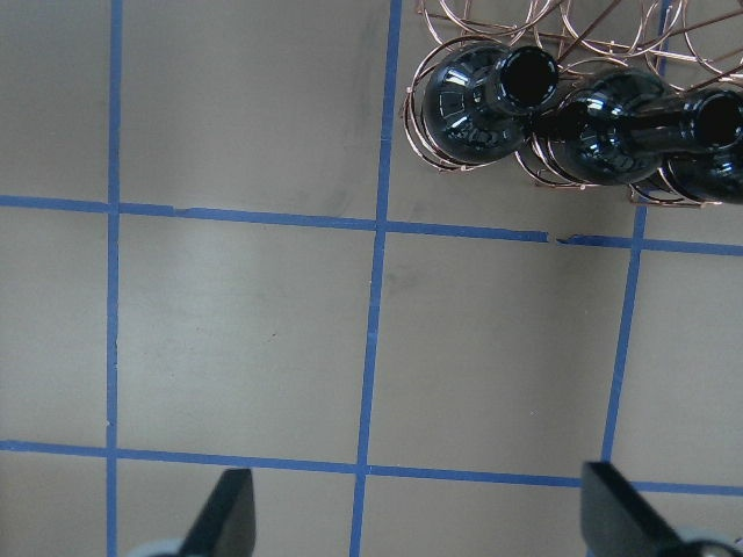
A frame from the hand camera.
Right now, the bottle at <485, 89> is 213mm from the gripper tips.
